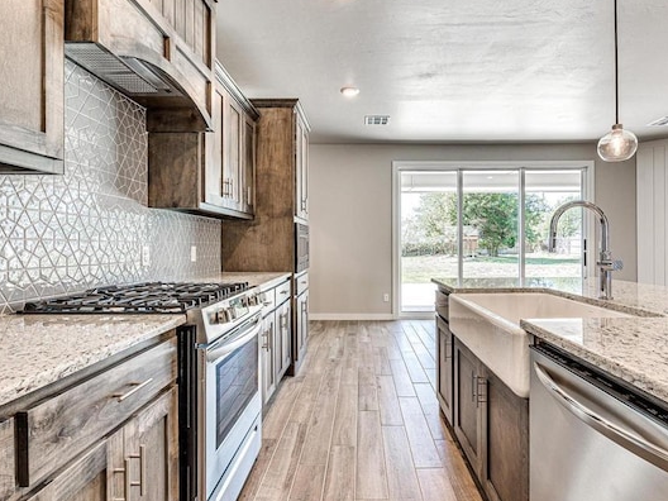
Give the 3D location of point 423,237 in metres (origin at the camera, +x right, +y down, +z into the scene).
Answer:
(1.37, -0.20, 6.47)

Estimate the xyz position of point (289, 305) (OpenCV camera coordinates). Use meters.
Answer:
(-0.37, 0.46, 3.67)

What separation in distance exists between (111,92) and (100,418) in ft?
5.56

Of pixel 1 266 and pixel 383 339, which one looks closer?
pixel 1 266

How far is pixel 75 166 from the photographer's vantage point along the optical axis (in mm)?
1914

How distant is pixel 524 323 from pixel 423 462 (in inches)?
49.6

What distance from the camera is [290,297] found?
374 cm

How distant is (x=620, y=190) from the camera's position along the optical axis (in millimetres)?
6267

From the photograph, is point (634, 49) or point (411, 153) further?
point (411, 153)

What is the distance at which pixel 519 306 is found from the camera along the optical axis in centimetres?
241

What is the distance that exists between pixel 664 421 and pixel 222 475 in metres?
1.53

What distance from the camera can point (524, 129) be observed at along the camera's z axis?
5515 millimetres

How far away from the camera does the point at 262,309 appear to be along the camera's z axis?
8.28 ft

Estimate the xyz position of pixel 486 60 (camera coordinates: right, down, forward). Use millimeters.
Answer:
(1231, -1532, 3365)

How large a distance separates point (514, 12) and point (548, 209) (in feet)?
14.4

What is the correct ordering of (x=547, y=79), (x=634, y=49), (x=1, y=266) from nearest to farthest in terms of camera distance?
(x=1, y=266)
(x=634, y=49)
(x=547, y=79)

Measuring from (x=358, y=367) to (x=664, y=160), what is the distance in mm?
5465

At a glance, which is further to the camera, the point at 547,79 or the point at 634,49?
the point at 547,79

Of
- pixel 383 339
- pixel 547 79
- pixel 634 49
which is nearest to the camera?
pixel 634 49

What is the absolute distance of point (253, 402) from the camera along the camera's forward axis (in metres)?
2.23

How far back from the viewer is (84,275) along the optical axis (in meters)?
1.97

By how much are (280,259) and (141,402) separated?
8.51 feet

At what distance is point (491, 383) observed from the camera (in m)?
1.68
